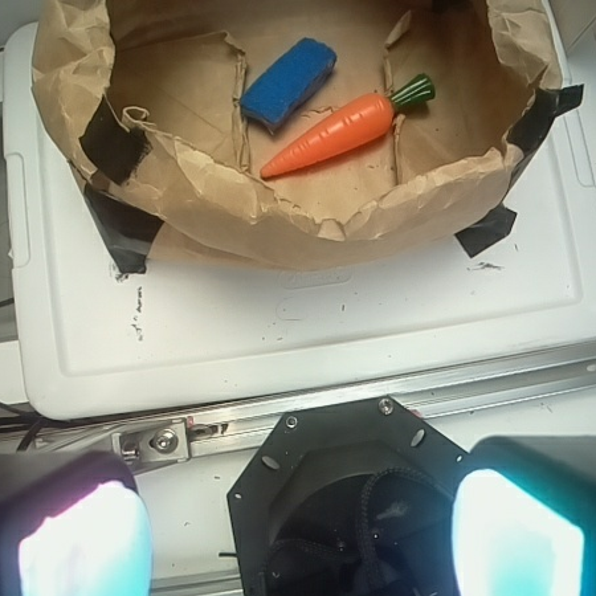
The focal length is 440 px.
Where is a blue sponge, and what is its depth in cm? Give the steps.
Position in the image: (299, 72)
Endpoints: (272, 65), (305, 99)
Size in pixels = √((305 − 272)² + (99 − 65)²) = 47 px
Actual size ≈ 3.1 cm
Distance = focal length × actual size / size in pixels = 440 × 3.1 / 47 = 29.0 cm
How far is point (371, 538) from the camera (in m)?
0.192
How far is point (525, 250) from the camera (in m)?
0.291
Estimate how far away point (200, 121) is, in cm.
30.0
